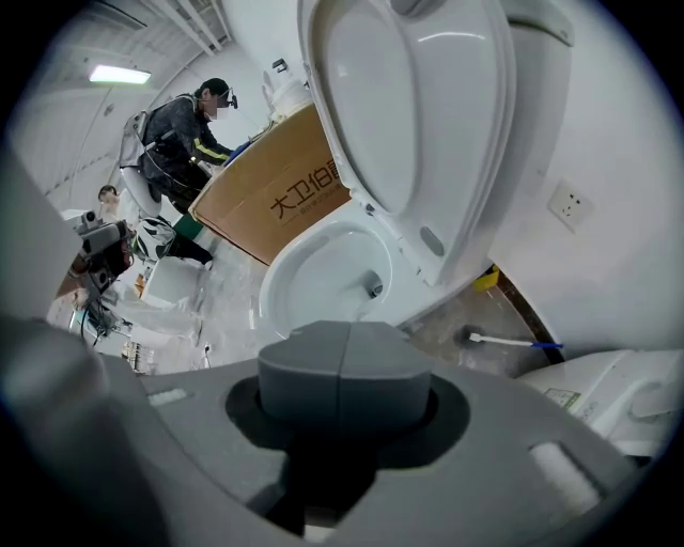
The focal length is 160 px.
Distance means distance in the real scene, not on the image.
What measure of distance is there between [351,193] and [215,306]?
1.70m

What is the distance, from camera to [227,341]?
1046 millimetres

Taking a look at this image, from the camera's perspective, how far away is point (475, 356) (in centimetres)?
45.2

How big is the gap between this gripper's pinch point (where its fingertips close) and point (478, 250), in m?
0.19

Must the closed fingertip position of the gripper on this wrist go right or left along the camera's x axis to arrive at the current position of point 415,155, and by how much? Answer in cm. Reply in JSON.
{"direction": "right", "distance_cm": 6.7}

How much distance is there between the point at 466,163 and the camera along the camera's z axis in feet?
0.25

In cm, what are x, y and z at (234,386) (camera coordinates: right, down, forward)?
(-4.9, 5.2, 5.5)

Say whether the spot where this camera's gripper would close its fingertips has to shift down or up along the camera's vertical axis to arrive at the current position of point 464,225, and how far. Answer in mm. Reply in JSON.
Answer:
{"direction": "up", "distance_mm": 88}

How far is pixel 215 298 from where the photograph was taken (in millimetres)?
1398

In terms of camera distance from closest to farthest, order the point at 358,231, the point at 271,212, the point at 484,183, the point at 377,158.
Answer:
1. the point at 484,183
2. the point at 377,158
3. the point at 358,231
4. the point at 271,212

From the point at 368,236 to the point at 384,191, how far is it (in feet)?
0.65

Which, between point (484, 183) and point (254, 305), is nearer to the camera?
point (484, 183)

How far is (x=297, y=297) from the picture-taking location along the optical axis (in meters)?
0.51

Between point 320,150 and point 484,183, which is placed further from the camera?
point 320,150

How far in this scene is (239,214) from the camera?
20.94 inches

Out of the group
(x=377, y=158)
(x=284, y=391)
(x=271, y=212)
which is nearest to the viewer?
(x=284, y=391)

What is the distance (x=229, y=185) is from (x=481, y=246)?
665 mm

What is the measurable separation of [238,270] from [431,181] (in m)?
1.65

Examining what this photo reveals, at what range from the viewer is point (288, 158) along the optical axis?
1.514ft

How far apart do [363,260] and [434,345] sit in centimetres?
42.5

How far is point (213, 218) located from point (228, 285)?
112.5 centimetres

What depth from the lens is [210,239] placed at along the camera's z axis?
2.33m

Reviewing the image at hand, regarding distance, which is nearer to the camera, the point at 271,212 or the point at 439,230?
the point at 439,230

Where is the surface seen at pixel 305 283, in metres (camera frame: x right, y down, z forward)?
(-0.130, 0.047, 0.528)

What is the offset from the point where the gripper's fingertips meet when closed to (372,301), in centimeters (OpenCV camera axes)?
(9.5, 4.7, 38.5)

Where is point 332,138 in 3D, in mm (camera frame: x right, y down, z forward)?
(-23, -274, 282)

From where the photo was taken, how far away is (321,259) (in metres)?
0.53
